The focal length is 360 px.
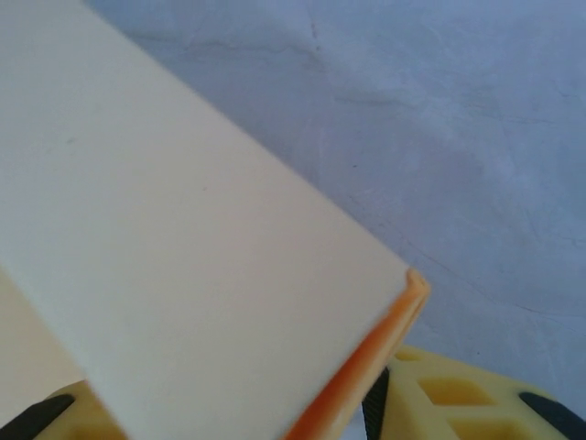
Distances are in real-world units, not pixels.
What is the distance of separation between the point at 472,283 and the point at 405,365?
0.10m

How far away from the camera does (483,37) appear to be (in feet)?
0.59

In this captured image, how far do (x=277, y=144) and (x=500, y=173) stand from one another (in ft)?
0.34

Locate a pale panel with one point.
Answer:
[183,247]

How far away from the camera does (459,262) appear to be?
153 mm

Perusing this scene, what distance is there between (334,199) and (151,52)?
12.7cm

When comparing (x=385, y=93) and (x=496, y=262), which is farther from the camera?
(x=385, y=93)

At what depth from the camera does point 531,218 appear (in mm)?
156

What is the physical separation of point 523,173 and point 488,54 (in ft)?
0.21

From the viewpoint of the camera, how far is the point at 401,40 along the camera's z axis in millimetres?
184

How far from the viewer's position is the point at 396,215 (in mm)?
160

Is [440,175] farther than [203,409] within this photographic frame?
Yes

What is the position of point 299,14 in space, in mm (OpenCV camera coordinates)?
(6, -111, 193)

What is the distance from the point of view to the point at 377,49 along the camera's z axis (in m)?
0.18

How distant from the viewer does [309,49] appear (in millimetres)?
186

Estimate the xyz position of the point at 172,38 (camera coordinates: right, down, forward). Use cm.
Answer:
(-6.3, -9.9, 19.4)

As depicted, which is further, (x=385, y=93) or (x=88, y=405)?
(x=385, y=93)

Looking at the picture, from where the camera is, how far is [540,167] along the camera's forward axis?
16.1cm
